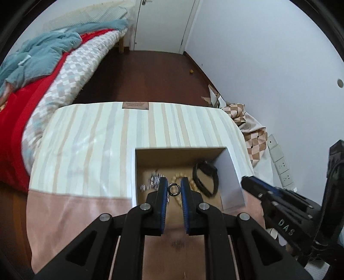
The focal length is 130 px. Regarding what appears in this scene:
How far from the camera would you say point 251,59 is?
723 millimetres

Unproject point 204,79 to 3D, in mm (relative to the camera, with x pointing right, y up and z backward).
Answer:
(382, 822, -1448)

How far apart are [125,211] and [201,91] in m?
1.378

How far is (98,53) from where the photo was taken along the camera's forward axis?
0.561 m

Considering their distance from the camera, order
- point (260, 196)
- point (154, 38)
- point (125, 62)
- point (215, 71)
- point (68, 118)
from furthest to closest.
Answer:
point (154, 38) > point (125, 62) > point (215, 71) > point (68, 118) > point (260, 196)

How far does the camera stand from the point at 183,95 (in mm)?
1193

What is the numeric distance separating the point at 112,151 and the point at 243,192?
0.883 ft

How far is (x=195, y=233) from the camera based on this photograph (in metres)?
0.062

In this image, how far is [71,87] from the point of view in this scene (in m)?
0.352

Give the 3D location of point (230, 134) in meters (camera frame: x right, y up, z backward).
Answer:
(0.169, 0.037, -0.365)

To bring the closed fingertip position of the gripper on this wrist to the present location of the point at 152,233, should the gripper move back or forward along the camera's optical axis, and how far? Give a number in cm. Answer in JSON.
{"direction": "back", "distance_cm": 7.0}

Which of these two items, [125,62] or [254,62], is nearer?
[254,62]

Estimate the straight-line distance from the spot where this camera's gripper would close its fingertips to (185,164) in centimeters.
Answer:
14.4

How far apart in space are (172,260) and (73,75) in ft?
2.219

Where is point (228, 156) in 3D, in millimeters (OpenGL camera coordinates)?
(106, -20, -237)

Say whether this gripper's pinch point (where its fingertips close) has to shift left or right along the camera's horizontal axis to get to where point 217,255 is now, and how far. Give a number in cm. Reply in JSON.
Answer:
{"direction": "right", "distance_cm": 1.8}

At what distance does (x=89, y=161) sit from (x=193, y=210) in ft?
0.807

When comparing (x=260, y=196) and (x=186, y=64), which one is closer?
(x=260, y=196)

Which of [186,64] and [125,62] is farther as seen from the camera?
[186,64]

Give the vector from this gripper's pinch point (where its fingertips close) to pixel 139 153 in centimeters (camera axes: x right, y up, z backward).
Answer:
(-5.5, 2.3, -8.2)

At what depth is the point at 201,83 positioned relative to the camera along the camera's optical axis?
1.425 meters

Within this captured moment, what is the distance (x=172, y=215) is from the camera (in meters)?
0.219

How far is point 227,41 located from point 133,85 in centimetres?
104.4

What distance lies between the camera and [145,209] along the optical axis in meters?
0.070

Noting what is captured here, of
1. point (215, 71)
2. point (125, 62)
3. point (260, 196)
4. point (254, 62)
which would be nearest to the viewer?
point (260, 196)

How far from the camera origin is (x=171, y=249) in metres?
0.183

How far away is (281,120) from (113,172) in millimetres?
897
